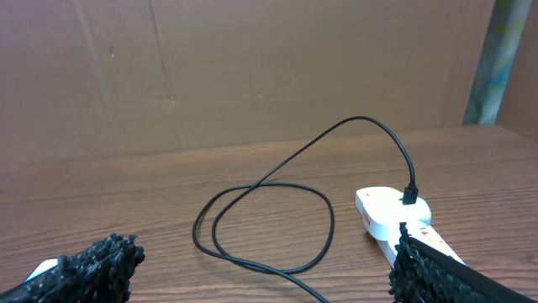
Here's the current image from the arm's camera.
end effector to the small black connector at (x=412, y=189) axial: 7.2 inches
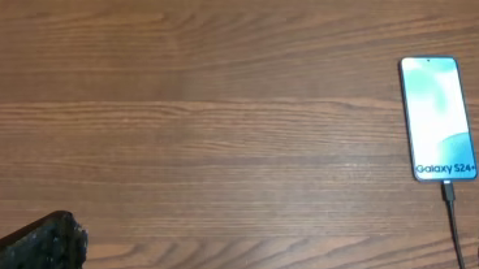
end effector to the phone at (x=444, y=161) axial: 13.3 inches
